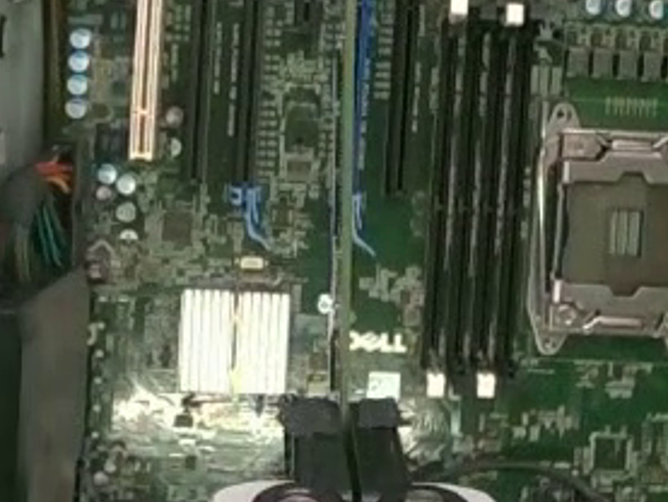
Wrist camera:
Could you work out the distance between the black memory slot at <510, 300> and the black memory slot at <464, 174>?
The distance is about 2.2 inches.
